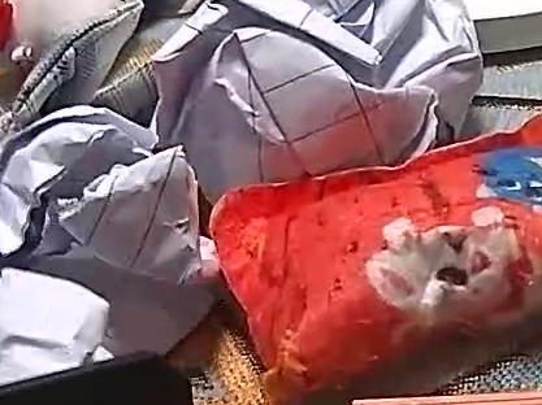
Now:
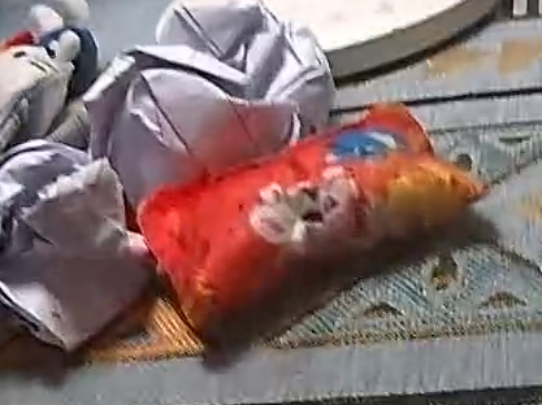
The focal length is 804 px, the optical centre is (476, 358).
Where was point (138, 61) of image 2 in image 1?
[232, 14]
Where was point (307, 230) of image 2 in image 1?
[442, 293]
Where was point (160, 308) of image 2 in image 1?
[228, 347]
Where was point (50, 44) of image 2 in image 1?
out of view
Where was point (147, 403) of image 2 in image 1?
out of view
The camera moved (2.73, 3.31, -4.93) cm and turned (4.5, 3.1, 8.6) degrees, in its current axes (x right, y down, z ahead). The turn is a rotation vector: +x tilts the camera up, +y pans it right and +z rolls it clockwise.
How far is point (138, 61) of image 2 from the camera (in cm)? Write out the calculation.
Same point in image 1: (232, 14)
Lens distortion: too large to triangulate
Depth by eye: about 20.2 cm
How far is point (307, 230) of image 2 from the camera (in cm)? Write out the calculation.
Same point in image 1: (442, 293)
Lens distortion: small
Corrected for the turn = (442, 293) rotated by (-4.5, -3.1, -8.6) degrees = (394, 365)
Parallax in y = 365 - 230 = 135 px
Pixels from centre = 365 - 358 = 7 px
Depth = (focal length * move down - pixels from centre * move ahead) / parallax = (804 * 3.31 - 7 * (-4.93)) / 135 = (2661.24 - (-34.51)) / 135 = 2695.75 / 135 = 20.0 cm
